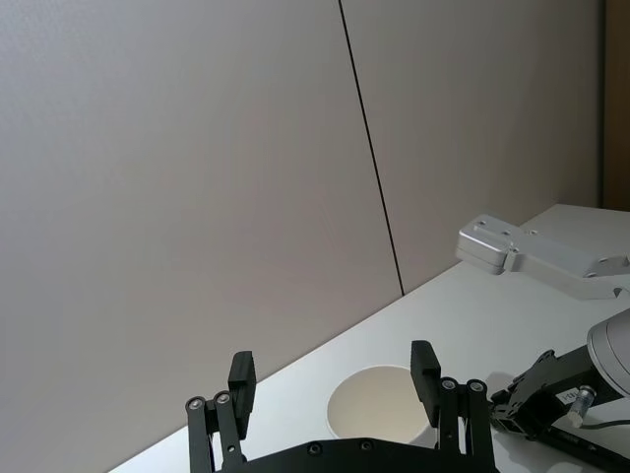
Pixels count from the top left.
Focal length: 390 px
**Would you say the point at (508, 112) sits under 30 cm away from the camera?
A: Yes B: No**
B

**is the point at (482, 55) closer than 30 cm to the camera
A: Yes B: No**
B

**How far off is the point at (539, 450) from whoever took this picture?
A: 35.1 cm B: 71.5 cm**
A

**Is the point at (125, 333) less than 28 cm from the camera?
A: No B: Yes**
A

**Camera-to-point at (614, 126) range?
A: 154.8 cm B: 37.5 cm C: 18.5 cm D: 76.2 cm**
D

